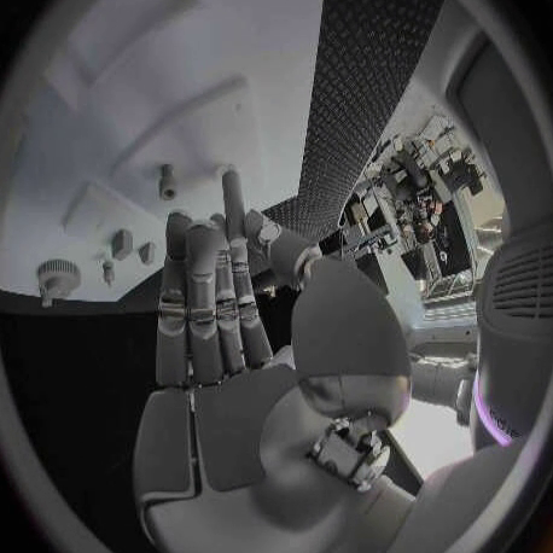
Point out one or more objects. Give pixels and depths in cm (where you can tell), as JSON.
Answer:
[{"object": "small peg", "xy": [169, 180], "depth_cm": 8.8}, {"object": "gear", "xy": [53, 277]}]

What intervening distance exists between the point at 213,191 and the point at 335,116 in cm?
13.8

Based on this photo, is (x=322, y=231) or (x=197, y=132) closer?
(x=197, y=132)

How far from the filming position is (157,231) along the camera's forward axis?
14.6 centimetres

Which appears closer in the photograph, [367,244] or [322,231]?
[322,231]

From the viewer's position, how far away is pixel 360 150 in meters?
0.189

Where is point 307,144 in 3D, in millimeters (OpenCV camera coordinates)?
(34, -115, 152)

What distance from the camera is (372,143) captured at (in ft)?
0.595

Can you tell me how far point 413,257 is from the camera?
86.21 inches

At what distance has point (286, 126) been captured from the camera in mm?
117

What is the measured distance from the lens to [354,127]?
146 mm

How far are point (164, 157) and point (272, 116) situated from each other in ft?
0.275

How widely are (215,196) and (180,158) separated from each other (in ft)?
0.197

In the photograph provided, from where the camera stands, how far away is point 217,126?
0.089 meters

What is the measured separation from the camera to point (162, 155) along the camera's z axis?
82mm

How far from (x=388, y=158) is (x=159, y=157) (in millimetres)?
2625

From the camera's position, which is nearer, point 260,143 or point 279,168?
point 260,143

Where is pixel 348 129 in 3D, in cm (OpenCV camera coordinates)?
(8.3, -13.6, 14.7)
